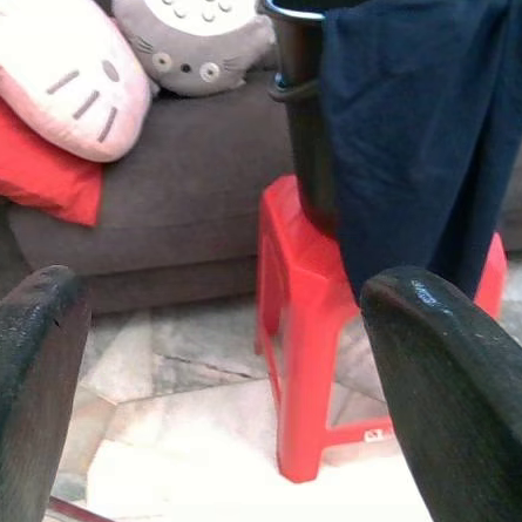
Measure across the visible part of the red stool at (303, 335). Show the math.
Physical size ≈ 41.2 cm
Edge pixels: (263, 195), (334, 444)
Size in the image = √((334 - 263)² + (444 - 195)²) = 259 px
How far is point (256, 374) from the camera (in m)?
1.006
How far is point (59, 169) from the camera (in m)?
0.804
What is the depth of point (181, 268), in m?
0.984
